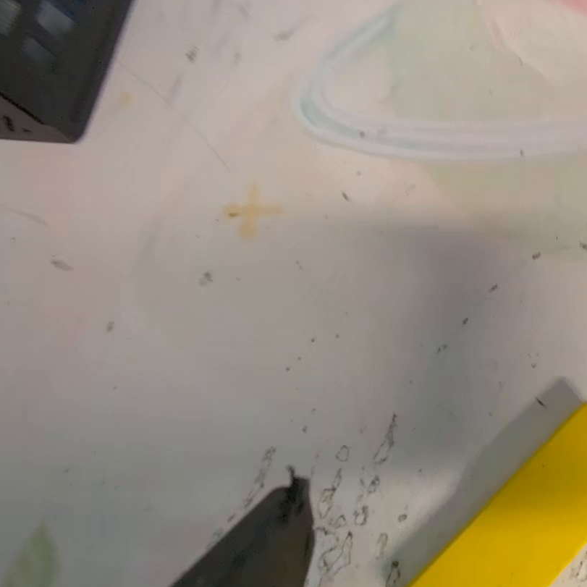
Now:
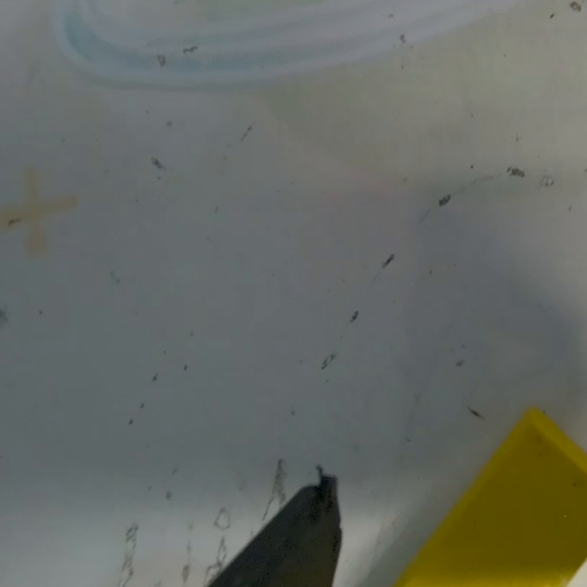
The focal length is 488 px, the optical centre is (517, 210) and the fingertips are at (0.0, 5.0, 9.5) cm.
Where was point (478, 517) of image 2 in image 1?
[540, 469]
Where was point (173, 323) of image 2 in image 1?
[334, 304]
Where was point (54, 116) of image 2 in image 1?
[280, 153]
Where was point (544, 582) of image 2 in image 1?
[582, 524]
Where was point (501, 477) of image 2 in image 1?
[560, 442]
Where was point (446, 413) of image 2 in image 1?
[520, 399]
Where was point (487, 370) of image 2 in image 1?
[552, 374]
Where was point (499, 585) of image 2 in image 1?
[552, 525]
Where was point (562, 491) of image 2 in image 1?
out of view
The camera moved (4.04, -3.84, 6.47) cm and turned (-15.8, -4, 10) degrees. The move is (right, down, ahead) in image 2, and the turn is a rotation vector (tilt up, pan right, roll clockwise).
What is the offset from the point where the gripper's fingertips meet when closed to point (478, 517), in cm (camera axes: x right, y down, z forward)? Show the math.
In image 1: (540, 469)
Lens distortion: small
With the camera's turn undone = (540, 469) rotated by (15.8, 4, -10) degrees = (600, 307)
Parallax in y = 307 - 517 = -210 px
Pixels from centre = 307 - 210 = 97 px
Depth = (focal length · move down - pixels from centre · move ahead) / parallax = (488 · (-3.84) - 97 · 6.47) / (-210) = (-1873.92 - 627.59) / (-210) = -2501.51 / (-210) = 11.9 cm
Right of the camera ≈ -0.9 cm
Down from the camera ≈ 7.0 cm
Offset = (right, down, depth) - fingertips = (-0.9, 7.0, 11.9) - (0.0, 5.0, 9.5) = (-0.9, 2.0, 2.4) cm
Would closing now pinch that exact spot? no
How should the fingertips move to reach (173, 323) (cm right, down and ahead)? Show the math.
In image 1: (334, 304)
Lens distortion: small
With the camera's turn undone = (334, 304) rotated by (15.8, 4, -10) degrees = (382, 194)
Parallax in x = 382 - 173 = 209 px
Pixels from centre = 382 - 517 = -135 px
Depth = (focal length · move right - pixels from centre · move ahead) / parallax = (488 · 4.04 - (-135) · 6.47) / 209 = (1971.52 - (-873.45)) / 209 = 2844.97 / 209 = 13.6 cm
Right of the camera ≈ -9.6 cm
Down from the camera ≈ 2.9 cm
Offset = (right, down, depth) - fingertips = (-9.6, 2.9, 13.6) - (0.0, 5.0, 9.5) = (-9.6, -2.1, 4.1) cm
Would closing now pinch that exact spot? no
